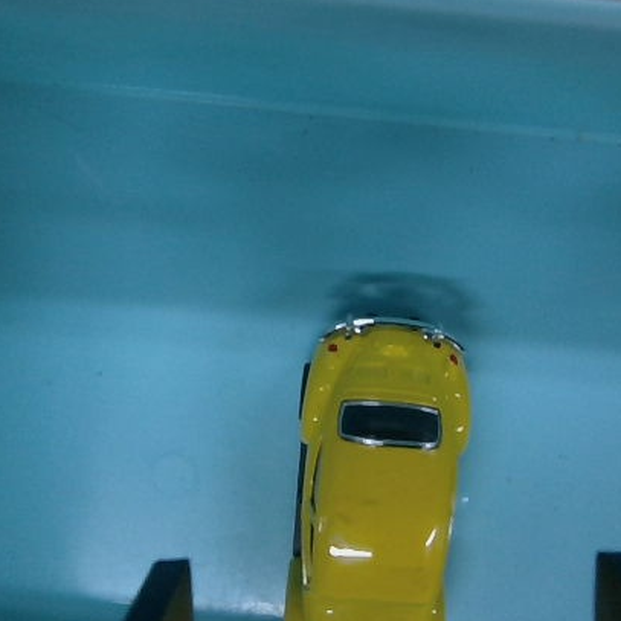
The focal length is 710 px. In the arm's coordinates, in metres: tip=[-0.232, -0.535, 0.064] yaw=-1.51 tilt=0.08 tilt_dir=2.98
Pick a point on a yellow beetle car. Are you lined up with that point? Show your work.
Yellow beetle car: at (379, 511)
Where the gripper would land: (386, 533)
Offset right in the picture ≈ -0.002 m
Offset up in the picture ≈ 0.005 m
Picture right, in the arm's axes = (cos(yaw), sin(yaw)) = (cos(-1.51), sin(-1.51)) = (0.061, -0.998)
Picture up, in the arm's axes = (-sin(yaw), cos(yaw)) = (0.998, 0.061)
Move = offset right × picture right + offset up × picture up = -0.002 × (0.061, -0.998) + 0.005 × (0.998, 0.061) = (0.005, 0.002) m
Target = tip + move = (-0.232, -0.535) + (0.005, 0.002) = (-0.227, -0.533) m
Distance to move = √(0.005² + 0.002²) = 0.005 m
Lined up (within 0.02 m)? 0.005 < 0.02, so yes
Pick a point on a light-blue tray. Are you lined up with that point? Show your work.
Light-blue tray: at (122, 412)
Where the gripper would land: (386, 533)
Offset right in the picture ≈ -0.078 m
Offset up in the picture ≈ 0.022 m
Picture right, in the arm's axes = (cos(yaw), sin(yaw)) = (cos(-1.51), sin(-1.51)) = (0.061, -0.998)
Picture up, in the arm's axes = (-sin(yaw), cos(yaw)) = (0.998, 0.061)
Move = offset right × picture right + offset up × picture up = -0.078 × (0.061, -0.998) + 0.022 × (0.998, 0.061) = (0.017, 0.079) m
Target = tip + move = (-0.232, -0.535) + (0.017, 0.079) = (-0.215, -0.456) m
Distance to move = √(0.017² + 0.079²) = 0.081 m
Lined up (within 0.02 m)? 0.081 ≥ 0.02, so no
